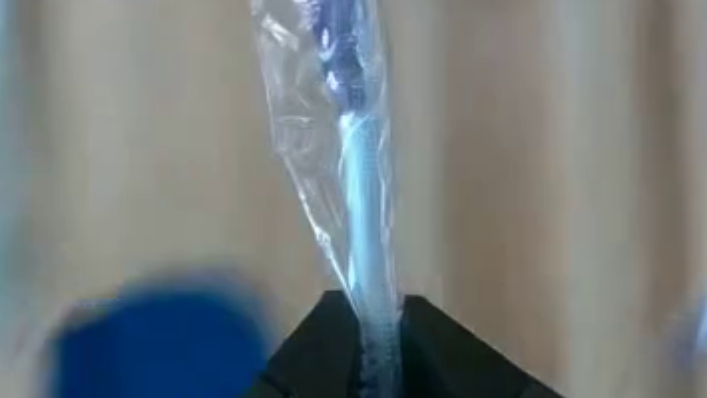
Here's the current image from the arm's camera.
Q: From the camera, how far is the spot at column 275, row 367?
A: Roughly 77 millimetres.
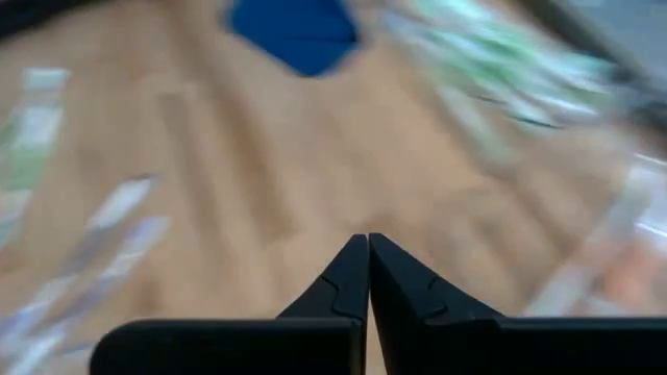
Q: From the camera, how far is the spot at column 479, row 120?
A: Roughly 317 millimetres.
